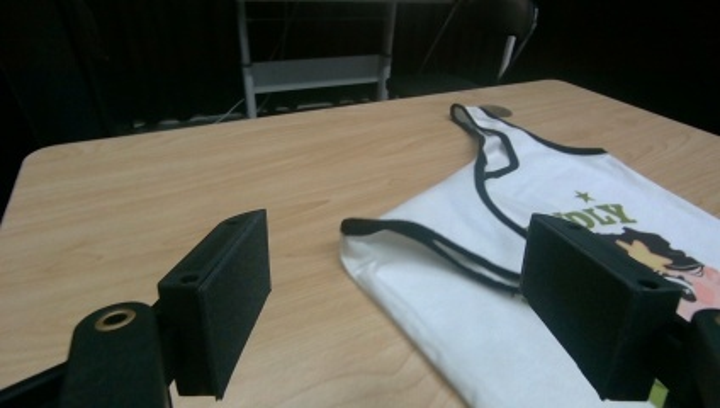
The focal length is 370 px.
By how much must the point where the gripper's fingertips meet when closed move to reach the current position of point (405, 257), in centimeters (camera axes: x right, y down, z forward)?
(2.3, 3.1, 15.2)

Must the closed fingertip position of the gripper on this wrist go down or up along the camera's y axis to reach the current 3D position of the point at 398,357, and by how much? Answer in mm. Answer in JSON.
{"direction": "down", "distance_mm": 78}

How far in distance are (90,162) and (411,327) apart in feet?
1.113

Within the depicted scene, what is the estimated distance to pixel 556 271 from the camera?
8.9 cm

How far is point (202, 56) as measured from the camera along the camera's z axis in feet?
6.073

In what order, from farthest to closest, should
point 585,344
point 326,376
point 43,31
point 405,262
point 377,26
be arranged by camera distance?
point 377,26 > point 43,31 > point 405,262 > point 326,376 > point 585,344

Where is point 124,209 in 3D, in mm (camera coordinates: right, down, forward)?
(-190, 4, 296)

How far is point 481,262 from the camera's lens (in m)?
0.259

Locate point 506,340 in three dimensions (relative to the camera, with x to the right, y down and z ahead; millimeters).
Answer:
(86, 80, 216)

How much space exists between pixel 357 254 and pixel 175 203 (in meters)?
0.165

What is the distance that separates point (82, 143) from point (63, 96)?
1.025 m

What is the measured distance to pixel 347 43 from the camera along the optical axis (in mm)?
1924

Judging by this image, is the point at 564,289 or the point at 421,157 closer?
the point at 564,289

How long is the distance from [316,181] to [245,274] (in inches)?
10.57

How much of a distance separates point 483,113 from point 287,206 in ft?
1.027

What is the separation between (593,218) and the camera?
1.065 ft

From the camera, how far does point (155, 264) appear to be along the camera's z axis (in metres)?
0.251

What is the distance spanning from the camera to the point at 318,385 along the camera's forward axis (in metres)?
0.190

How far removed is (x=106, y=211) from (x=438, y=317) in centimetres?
26.8

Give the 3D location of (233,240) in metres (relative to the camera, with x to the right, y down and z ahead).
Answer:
(-0.028, 0.008, 0.082)

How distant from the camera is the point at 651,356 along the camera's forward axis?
0.068m

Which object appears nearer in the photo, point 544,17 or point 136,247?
point 136,247

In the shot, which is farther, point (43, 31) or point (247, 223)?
point (43, 31)

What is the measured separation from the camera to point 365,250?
0.260m

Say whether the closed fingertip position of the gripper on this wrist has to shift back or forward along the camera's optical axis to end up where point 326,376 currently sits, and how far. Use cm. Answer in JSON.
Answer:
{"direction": "forward", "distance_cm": 8.1}

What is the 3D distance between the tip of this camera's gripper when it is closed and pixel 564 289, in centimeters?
4.9

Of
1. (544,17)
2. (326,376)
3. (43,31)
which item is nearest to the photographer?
(326,376)
